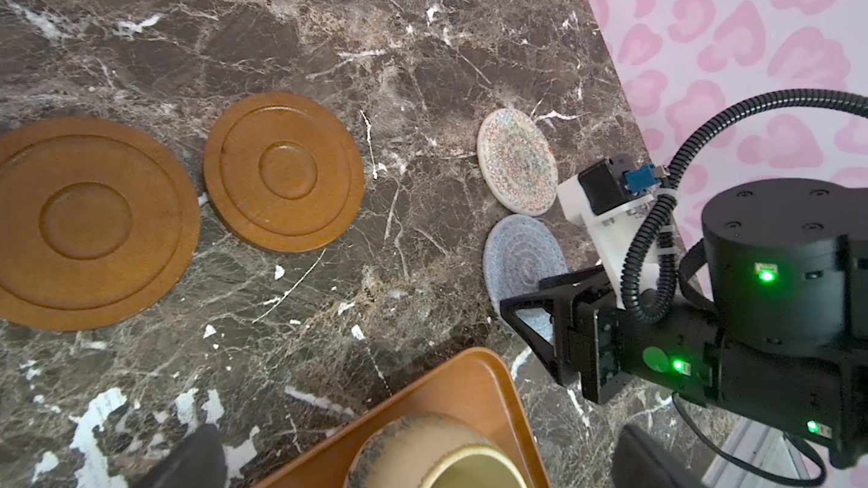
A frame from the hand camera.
Relative to the end effector, the beige coaster seen at <516, 170> falls on the right.
In the gripper's forward direction, the gap from the tips to the beige coaster seen at <516, 170> measures 31.6 centimeters.
